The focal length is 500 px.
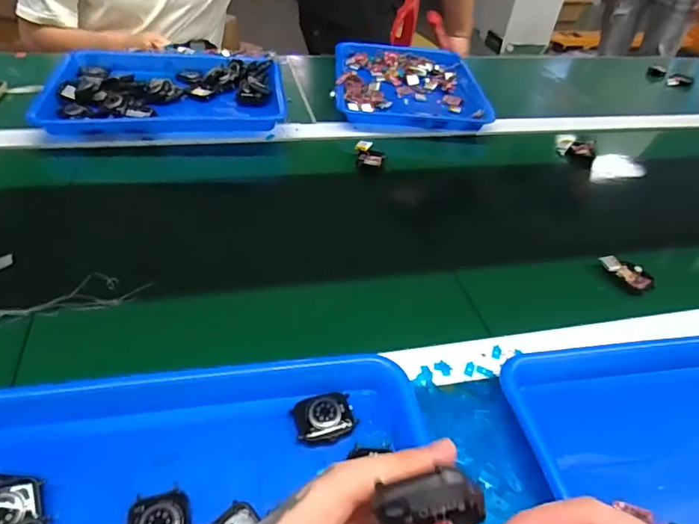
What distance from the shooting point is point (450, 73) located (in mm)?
924

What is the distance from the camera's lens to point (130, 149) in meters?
0.672

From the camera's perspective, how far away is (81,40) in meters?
1.012

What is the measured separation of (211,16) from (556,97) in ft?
5.313

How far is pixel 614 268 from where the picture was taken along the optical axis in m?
0.563

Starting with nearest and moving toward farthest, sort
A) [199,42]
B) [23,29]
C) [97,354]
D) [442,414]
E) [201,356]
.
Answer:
[442,414] < [97,354] < [201,356] < [23,29] < [199,42]

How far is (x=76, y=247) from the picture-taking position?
2.547 ft

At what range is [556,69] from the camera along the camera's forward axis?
211.9 cm

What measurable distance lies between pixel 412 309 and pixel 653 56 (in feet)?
5.555

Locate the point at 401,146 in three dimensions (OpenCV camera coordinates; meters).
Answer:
(0.082, -0.182, 0.790)

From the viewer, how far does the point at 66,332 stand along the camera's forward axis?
0.443 meters

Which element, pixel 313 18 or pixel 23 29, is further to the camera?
pixel 313 18

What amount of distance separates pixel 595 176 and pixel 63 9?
195.7 cm

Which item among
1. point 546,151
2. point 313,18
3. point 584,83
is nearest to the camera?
point 546,151

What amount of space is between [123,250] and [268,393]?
1.739ft

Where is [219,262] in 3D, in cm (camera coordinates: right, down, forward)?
(-24.3, 0.0, 93.8)

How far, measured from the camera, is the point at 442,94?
0.877m

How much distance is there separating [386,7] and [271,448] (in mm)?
1164

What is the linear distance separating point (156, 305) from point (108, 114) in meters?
0.323

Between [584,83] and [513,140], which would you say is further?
[584,83]

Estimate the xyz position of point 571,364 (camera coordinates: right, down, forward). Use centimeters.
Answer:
(19.6, 9.0, 44.4)

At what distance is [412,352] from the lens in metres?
0.460

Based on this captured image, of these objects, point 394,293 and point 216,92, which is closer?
point 394,293
